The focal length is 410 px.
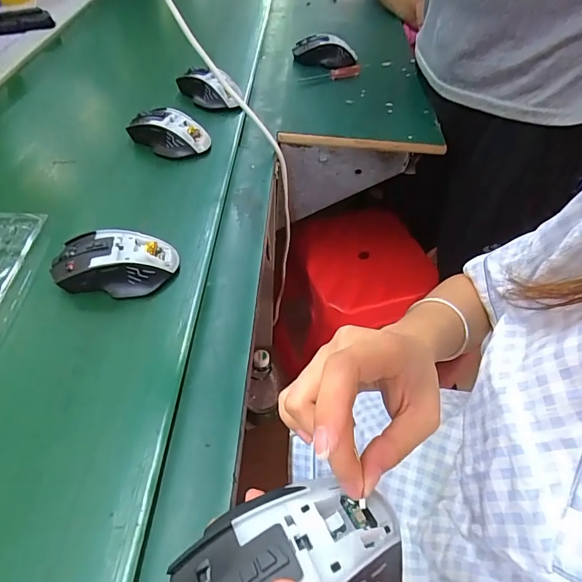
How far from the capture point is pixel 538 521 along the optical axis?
0.233 m

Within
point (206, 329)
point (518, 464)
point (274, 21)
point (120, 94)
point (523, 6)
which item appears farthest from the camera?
point (120, 94)

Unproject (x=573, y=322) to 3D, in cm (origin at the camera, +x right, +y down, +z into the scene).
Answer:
(18.1, 2.0, 26.2)

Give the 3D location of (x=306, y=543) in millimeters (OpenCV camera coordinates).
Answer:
(7, 115, 188)

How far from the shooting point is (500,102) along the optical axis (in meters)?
0.547

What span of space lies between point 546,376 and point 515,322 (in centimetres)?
6.4

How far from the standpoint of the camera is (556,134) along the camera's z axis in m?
0.513

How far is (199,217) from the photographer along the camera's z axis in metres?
0.598

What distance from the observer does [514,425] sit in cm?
26.2

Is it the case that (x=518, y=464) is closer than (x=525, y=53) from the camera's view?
Yes

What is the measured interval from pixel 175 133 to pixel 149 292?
250mm

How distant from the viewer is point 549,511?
23.3cm

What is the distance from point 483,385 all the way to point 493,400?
0.064 feet

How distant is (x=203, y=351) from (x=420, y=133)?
48.2 centimetres

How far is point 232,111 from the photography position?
2.090ft

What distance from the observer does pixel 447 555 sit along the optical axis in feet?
0.989

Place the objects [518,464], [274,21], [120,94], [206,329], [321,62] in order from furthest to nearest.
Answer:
[120,94] > [274,21] > [321,62] > [206,329] > [518,464]

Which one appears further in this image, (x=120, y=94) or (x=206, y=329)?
(x=120, y=94)

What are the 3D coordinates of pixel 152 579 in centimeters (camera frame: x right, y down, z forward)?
(-8.4, 17.5, 25.0)

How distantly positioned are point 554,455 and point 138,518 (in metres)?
0.270

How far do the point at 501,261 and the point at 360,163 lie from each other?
328 mm

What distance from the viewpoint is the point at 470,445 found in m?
0.302

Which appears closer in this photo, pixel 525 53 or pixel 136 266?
pixel 136 266
